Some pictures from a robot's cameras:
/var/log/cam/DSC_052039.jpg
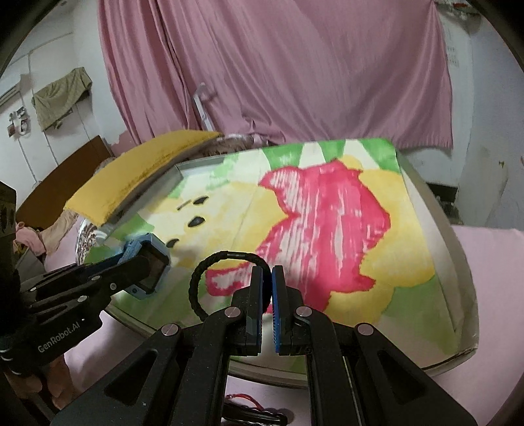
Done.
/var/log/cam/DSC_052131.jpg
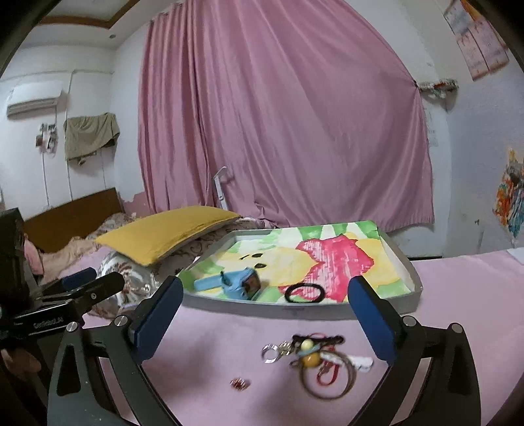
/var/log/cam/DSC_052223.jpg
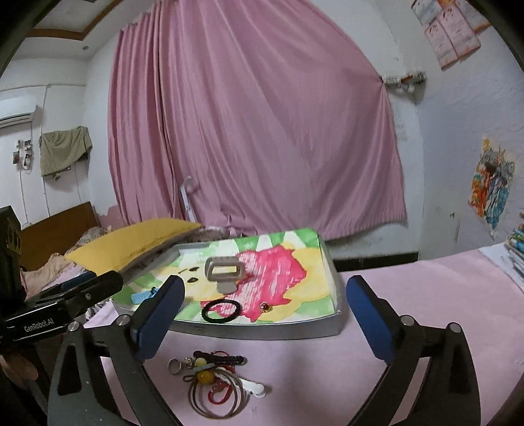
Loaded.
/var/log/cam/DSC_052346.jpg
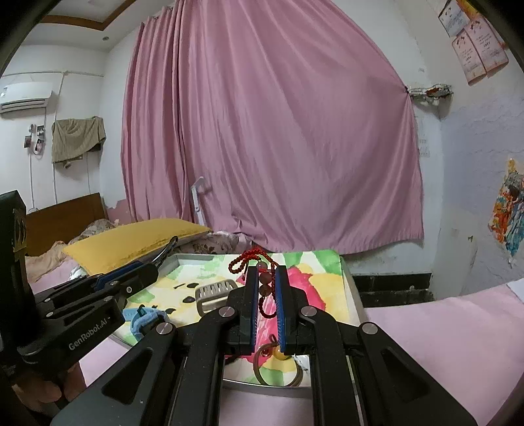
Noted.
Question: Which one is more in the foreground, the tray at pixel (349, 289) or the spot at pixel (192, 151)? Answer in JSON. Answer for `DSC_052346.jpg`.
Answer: {"result": "tray at pixel (349, 289)"}

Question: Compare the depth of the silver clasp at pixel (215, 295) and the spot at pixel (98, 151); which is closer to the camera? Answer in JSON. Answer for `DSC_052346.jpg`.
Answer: {"result": "silver clasp at pixel (215, 295)"}

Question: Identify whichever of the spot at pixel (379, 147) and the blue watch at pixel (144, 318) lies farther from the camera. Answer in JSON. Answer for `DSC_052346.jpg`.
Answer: {"result": "spot at pixel (379, 147)"}

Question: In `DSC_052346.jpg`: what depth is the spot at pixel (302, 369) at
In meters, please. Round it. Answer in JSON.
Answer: {"result_m": 0.16}

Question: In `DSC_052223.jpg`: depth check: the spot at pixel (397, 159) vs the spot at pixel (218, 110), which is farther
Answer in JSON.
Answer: {"result": "spot at pixel (218, 110)"}

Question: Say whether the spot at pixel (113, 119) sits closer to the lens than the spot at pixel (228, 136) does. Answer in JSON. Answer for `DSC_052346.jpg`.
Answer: {"result": false}

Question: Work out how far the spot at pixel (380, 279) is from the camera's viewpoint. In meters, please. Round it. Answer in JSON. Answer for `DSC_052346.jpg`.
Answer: {"result_m": 1.24}

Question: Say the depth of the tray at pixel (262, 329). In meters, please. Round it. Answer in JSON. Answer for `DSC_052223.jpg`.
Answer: {"result_m": 0.19}

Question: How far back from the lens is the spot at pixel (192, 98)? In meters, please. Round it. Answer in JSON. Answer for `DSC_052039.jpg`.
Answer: {"result_m": 1.12}

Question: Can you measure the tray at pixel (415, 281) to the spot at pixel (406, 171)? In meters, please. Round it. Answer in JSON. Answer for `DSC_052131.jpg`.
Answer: {"result_m": 1.17}

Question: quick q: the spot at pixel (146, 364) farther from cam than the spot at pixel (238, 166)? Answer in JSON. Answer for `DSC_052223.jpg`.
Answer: {"result": false}

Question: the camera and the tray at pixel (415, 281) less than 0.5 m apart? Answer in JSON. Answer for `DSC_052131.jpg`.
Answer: {"result": true}

